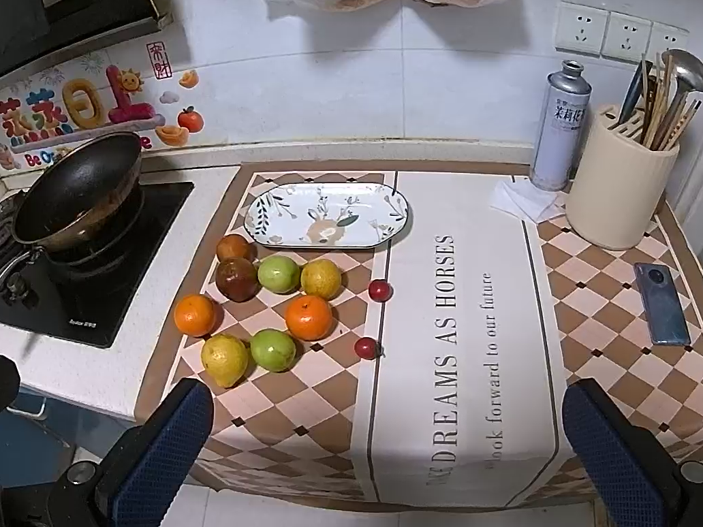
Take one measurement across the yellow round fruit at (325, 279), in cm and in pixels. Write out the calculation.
Real size ≈ 5.9 cm
Opposite edges: (300, 276), (342, 281)
Size in the image = √((342 - 300)² + (281 - 276)²) = 42 px
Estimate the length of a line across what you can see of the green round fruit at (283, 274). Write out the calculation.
Real size ≈ 6.2 cm
Opposite edges: (257, 274), (300, 274)
Size in the image = 300 - 257 = 43 px
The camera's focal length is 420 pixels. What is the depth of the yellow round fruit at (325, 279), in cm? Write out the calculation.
Distance = focal length × real size / size in the image = 420 × 5.9 / 42 = 59.0 cm
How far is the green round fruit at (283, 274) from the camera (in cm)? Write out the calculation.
Distance = focal length × real size / size in the image = 420 × 6.2 / 43 = 60.6 cm
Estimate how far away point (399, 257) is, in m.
0.655
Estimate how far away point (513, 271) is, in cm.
62.8
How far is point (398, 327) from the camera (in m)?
0.569
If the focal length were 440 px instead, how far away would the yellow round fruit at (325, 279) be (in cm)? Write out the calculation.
Distance = focal length × real size / size in the image = 440 × 5.9 / 42 = 61.8 cm
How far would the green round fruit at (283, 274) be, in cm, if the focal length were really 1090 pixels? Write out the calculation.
Distance = focal length × real size / size in the image = 1090 × 6.2 / 43 = 157.2 cm
